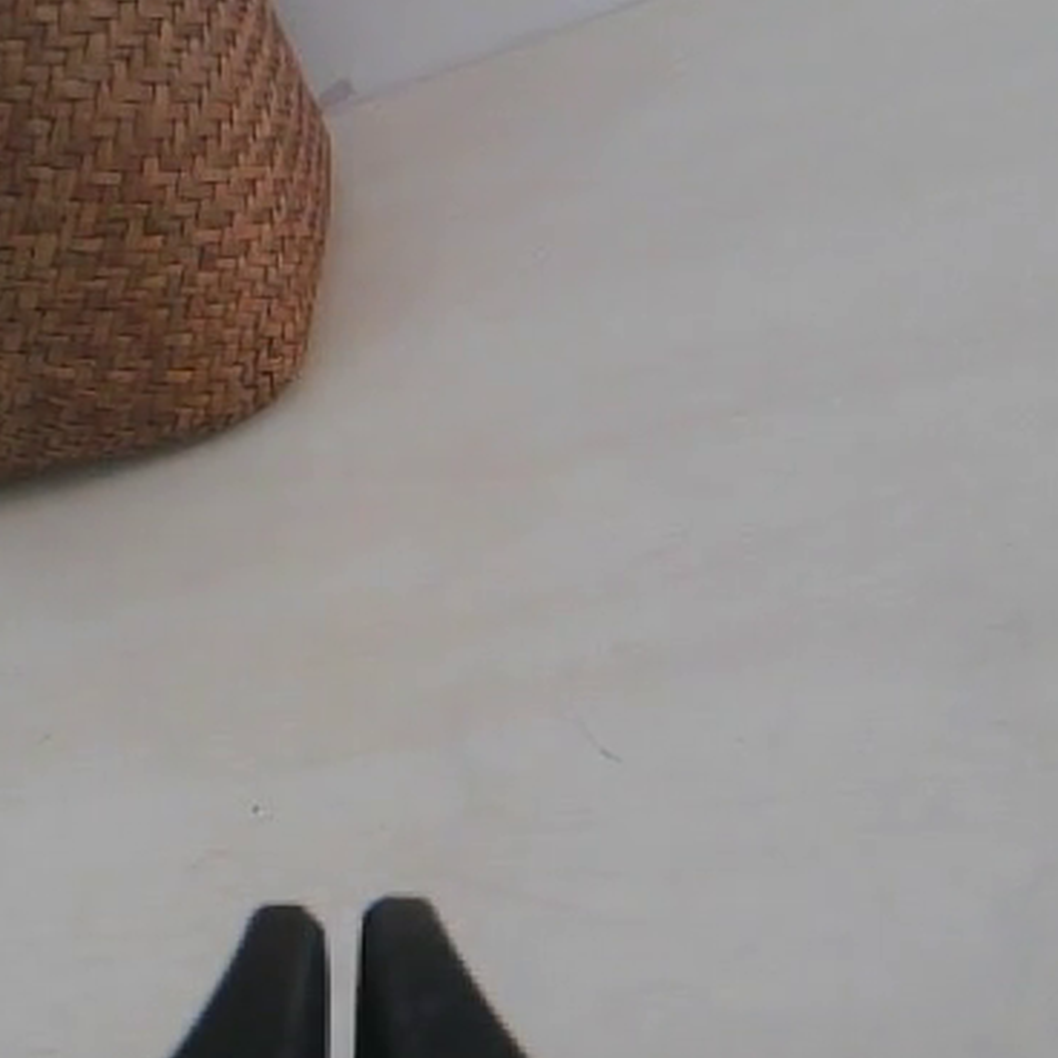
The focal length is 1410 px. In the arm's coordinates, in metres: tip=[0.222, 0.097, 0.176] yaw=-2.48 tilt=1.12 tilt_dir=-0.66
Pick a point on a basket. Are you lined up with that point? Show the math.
Basket: pixel (33, 217)
Going straight down, the gripper lands: below the picture
Gap right in the picture ≈ -0.137 m
Gap up in the picture ≈ 0.309 m
Picture right, in the arm's axes = (cos(yaw), sin(yaw)) = (cos(-2.48), sin(-2.48)) = (-0.789, -0.614)
Picture up, in the arm's axes = (-sin(yaw), cos(yaw)) = (0.614, -0.789)
Move = gap right × picture right + gap up × picture up = -0.137 × (-0.789, -0.614) + 0.309 × (0.614, -0.789) = (0.298, -0.160) m
Goal = tip + move = (0.222, 0.097) + (0.298, -0.160) = (0.520, -0.063) m
Length of the move = √(0.298² + (-0.160)²) = 0.338 m
Lined up (within 0.02 m)? 0.338 ≥ 0.02, so no
